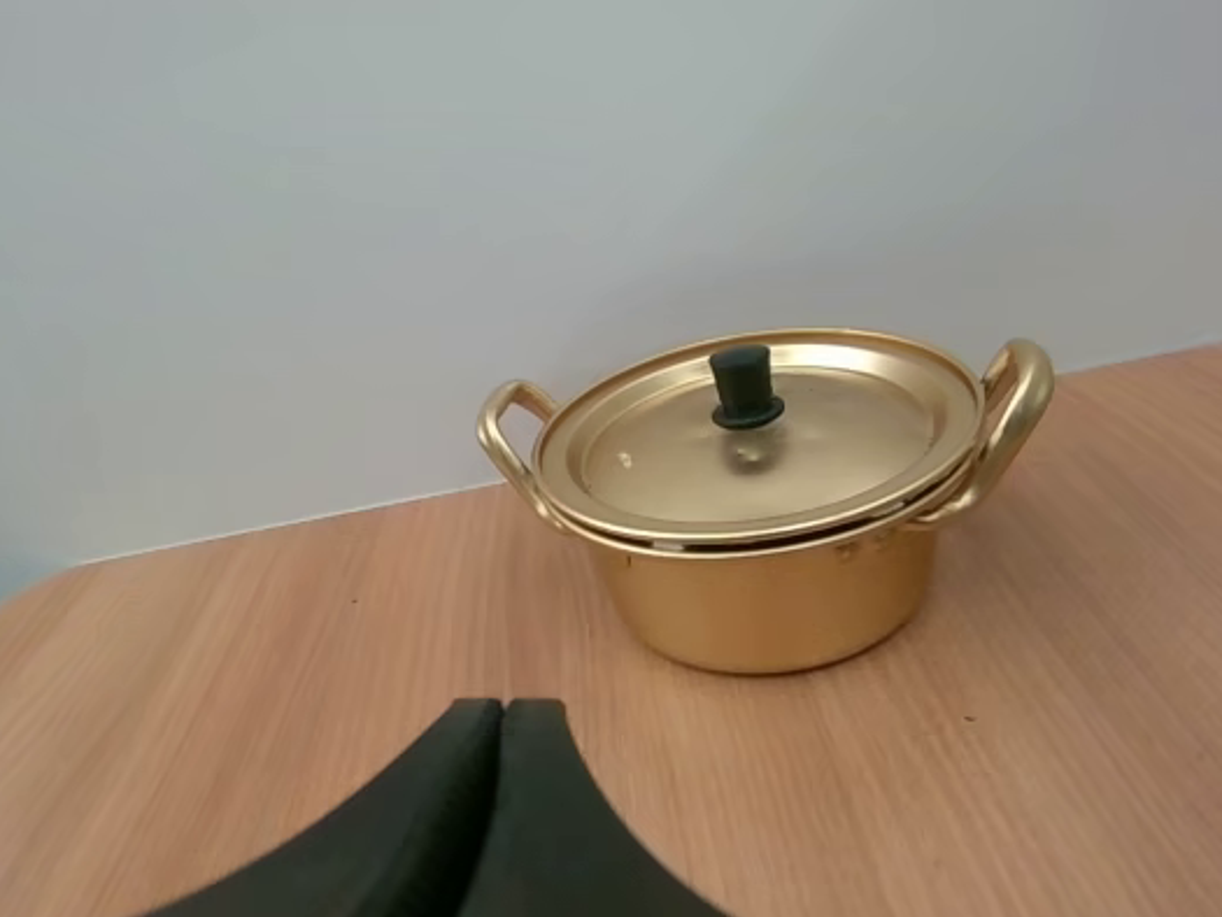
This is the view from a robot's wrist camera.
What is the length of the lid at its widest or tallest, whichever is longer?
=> 16.1 cm
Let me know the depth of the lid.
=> 32.9 cm
